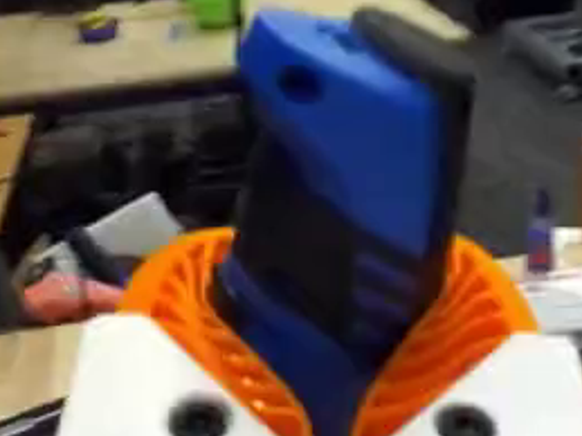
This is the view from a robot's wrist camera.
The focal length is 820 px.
Prompt: depth of the spot at (544, 34)
A rough figure will do.
Response: Around 444 centimeters.

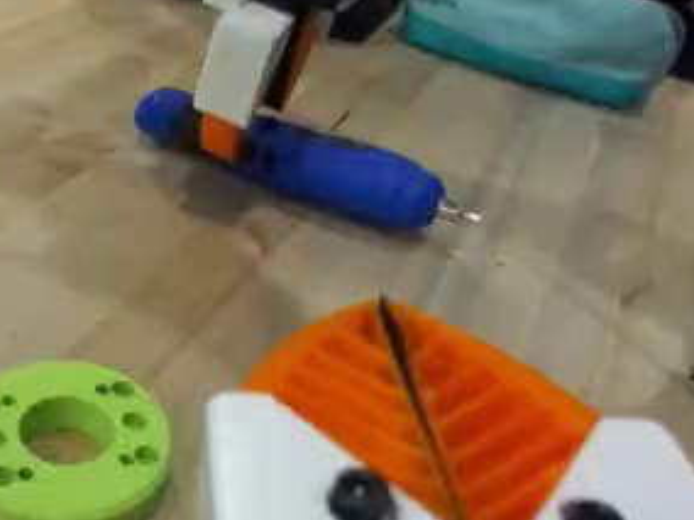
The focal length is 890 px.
Prompt: depth of the teal pouch at (541, 20)
A rough figure will do.
Response: Around 85 centimeters.

